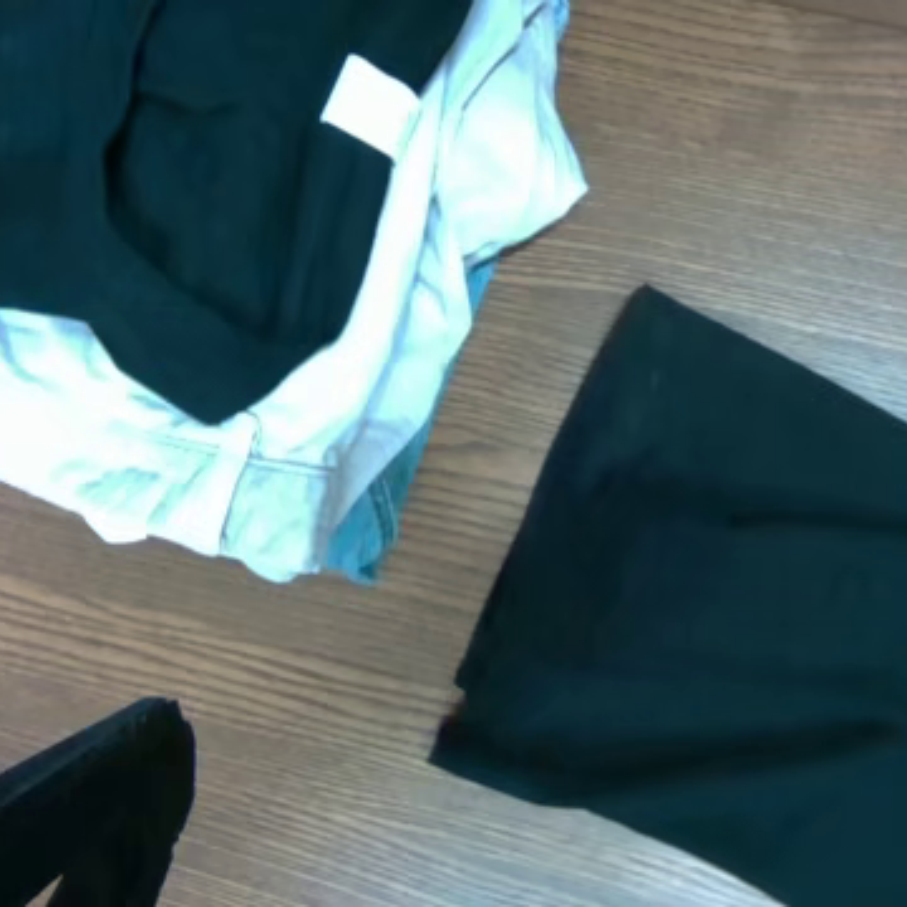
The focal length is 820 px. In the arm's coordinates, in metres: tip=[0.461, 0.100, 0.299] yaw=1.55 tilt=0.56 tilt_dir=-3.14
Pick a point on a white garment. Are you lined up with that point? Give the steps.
White garment: at (11, 399)
Where the gripper would land: (578, 588)
Gap right in the image ≈ -0.235 m
Gap up in the image ≈ 0.079 m
Image right, in the arm's axes = (cos(yaw), sin(yaw)) = (cos(1.55), sin(1.55)) = (0.021, 1.000)
Image up, in the arm's axes = (-sin(yaw), cos(yaw)) = (-1.000, 0.021)
Move = gap right × image right + gap up × image up = -0.235 × (0.021, 1.000) + 0.079 × (-1.000, 0.021) = (-0.084, -0.233) m
New position = tip + move = (0.461, 0.100) + (-0.084, -0.233) = (0.377, -0.133) m
Length of the move = √((-0.084)² + (-0.233)²) = 0.248 m
Lined up (within 0.02 m)? 0.248 ≥ 0.02, so no
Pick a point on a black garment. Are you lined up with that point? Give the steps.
Black garment: at (74, 152)
Where the gripper would land: (578, 588)
Gap right in the image ≈ -0.167 m
Gap up in the image ≈ 0.150 m
Image right, in the arm's axes = (cos(yaw), sin(yaw)) = (cos(1.55), sin(1.55)) = (0.021, 1.000)
Image up, in the arm's axes = (-sin(yaw), cos(yaw)) = (-1.000, 0.021)
Move = gap right × image right + gap up × image up = -0.167 × (0.021, 1.000) + 0.150 × (-1.000, 0.021) = (-0.154, -0.164) m
New position = tip + move = (0.461, 0.100) + (-0.154, -0.164) = (0.307, -0.064) m
Length of the move = √((-0.154)² + (-0.164)²) = 0.225 m
Lined up (within 0.02 m)? 0.225 ≥ 0.02, so no
